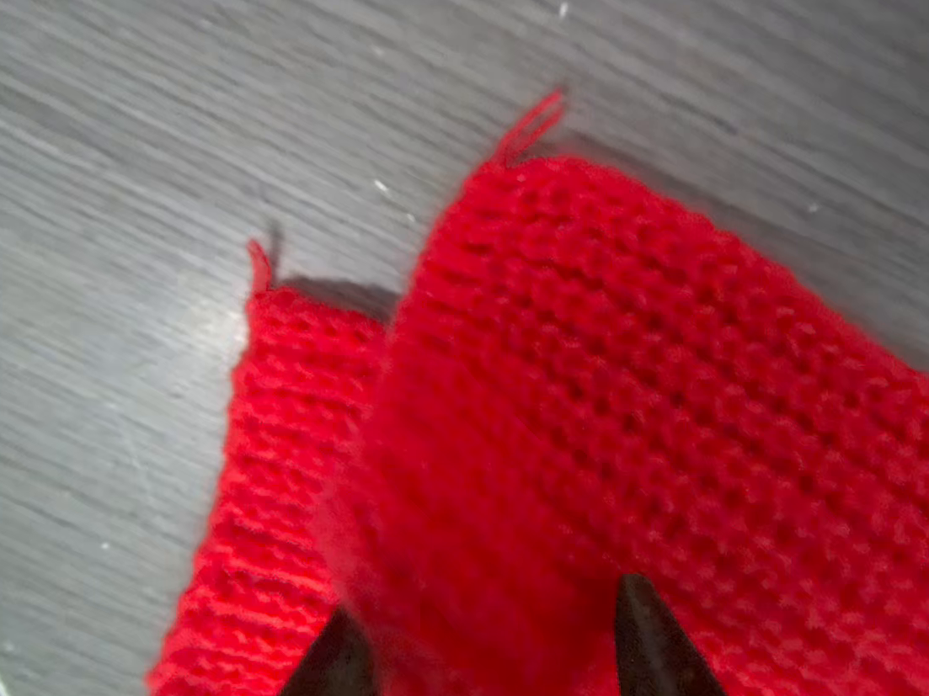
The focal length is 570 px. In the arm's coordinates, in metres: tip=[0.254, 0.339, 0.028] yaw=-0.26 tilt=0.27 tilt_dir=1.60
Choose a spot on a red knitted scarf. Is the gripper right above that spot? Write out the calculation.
Red knitted scarf: at (611, 406)
Spot straight below the gripper: (525, 599)
Gap right in the image ≈ 0.013 m
Gap up in the image ≈ 0.033 m
Image right, in the arm's axes = (cos(yaw), sin(yaw)) = (cos(-0.26), sin(-0.26)) = (0.966, -0.257)
Image up, in the arm's axes = (-sin(yaw), cos(yaw)) = (0.257, 0.966)
Move = gap right · image right + gap up · image up = 0.013 · (0.966, -0.257) + 0.033 · (0.257, 0.966) = (0.021, 0.029) m
Goal = tip + move = (0.254, 0.339) + (0.021, 0.029) = (0.275, 0.368) m
Length of the move = √(0.021² + 0.029²) = 0.036 m
Lined up (within 0.02 m)? 0.036 ≥ 0.02, so no
